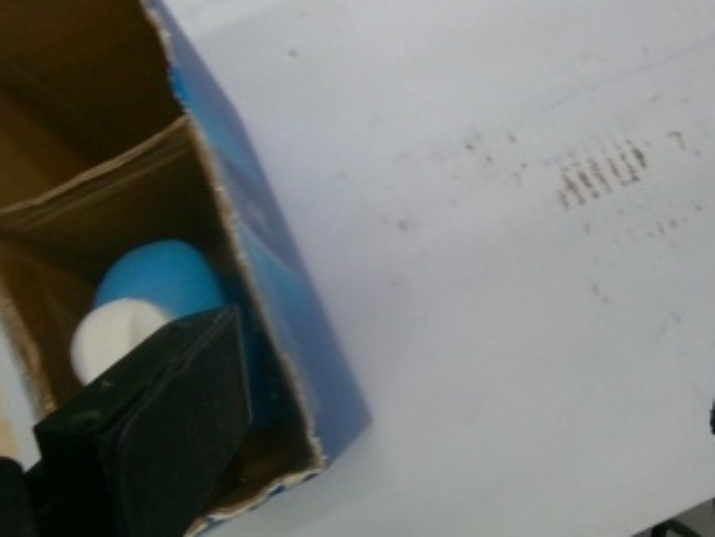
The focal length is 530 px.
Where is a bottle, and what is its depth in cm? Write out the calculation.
Pixel: (159, 279)
Edge pixels: (74, 335), (206, 260)
Apparent size = sqrt((206 - 74)^2 + (335 - 260)^2) = 152 px
Actual size ≈ 5.9 cm
Depth = focal length * actual size / apparent size = 530 * 5.9 / 152 = 20.6 cm
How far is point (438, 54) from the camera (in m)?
0.394
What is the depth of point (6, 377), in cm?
36.2
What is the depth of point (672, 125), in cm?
38.9
